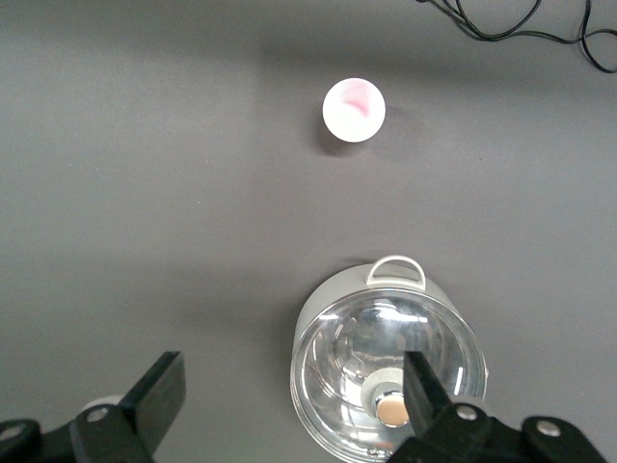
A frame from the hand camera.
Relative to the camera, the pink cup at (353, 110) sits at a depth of 51.1 cm.
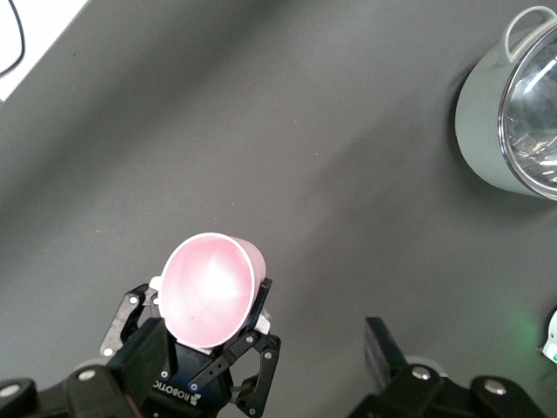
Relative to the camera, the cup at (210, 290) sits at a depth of 28.9 cm.
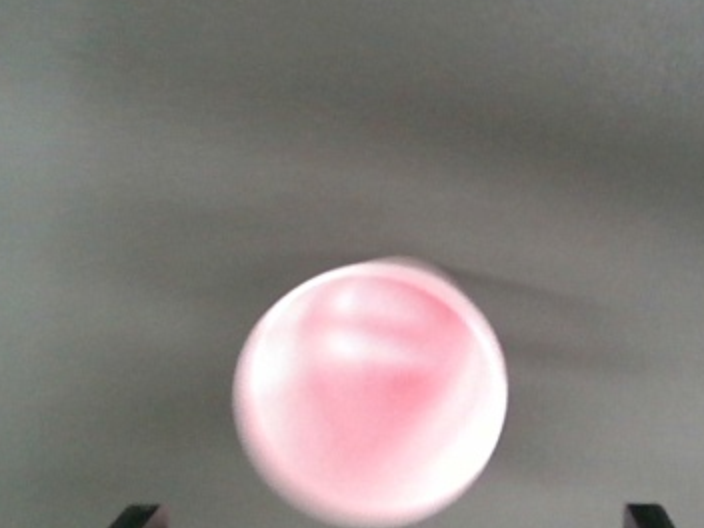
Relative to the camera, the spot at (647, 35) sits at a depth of 28.0 cm.
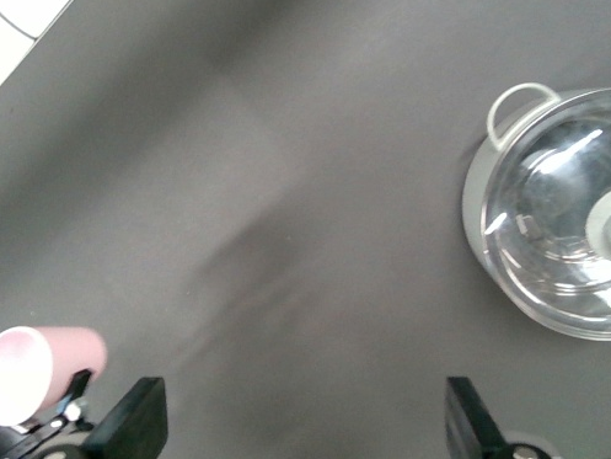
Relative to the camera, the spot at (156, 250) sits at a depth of 65.6 cm.
